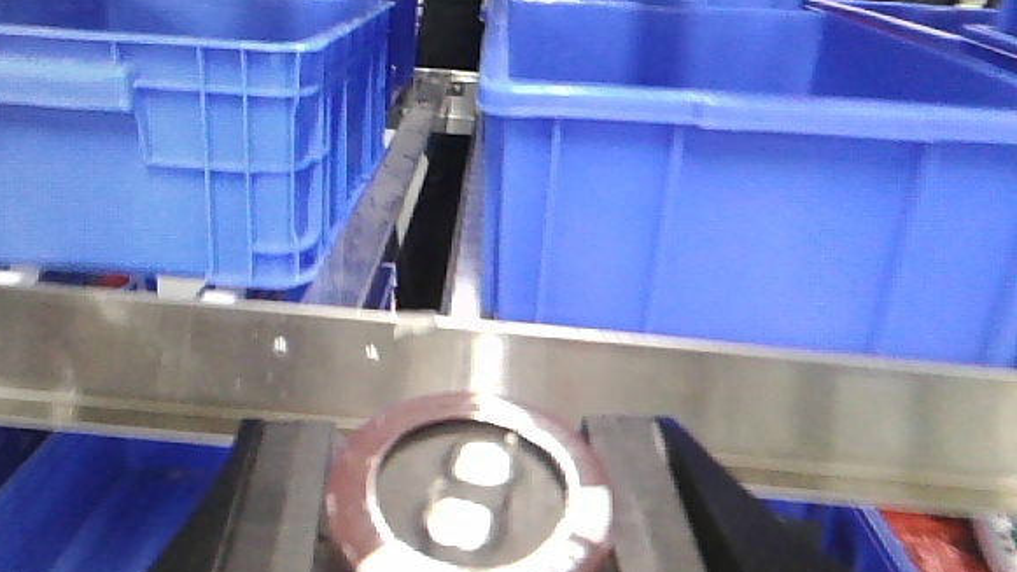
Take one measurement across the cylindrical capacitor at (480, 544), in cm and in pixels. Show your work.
Actual size ≈ 2.7 cm
Edges: (331, 544), (610, 544)
Apparent size = 610 - 331 = 279 px
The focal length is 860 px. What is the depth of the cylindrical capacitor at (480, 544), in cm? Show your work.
Distance = focal length · actual size / apparent size = 860 · 2.7 / 279 = 8.3 cm
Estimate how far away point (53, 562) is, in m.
0.955
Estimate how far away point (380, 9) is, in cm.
78.7
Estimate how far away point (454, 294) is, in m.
0.538
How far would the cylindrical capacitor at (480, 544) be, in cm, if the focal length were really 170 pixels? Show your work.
Distance = focal length · actual size / apparent size = 170 · 2.7 / 279 = 1.6 cm
